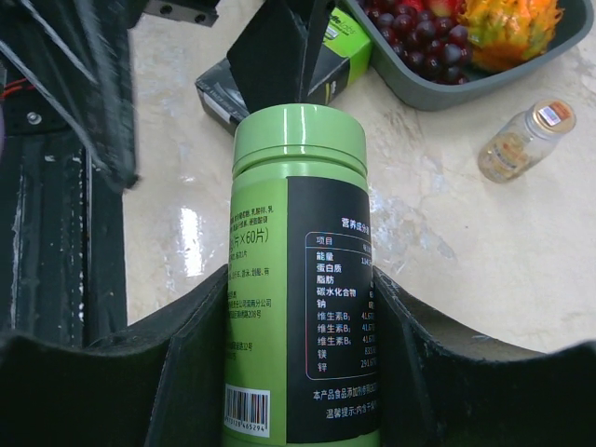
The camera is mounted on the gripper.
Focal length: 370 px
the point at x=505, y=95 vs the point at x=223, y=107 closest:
point at x=223, y=107
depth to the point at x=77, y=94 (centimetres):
13
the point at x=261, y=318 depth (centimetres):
10
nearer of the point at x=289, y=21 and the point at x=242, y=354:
point at x=242, y=354
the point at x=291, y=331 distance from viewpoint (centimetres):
10
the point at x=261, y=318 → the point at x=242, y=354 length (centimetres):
1
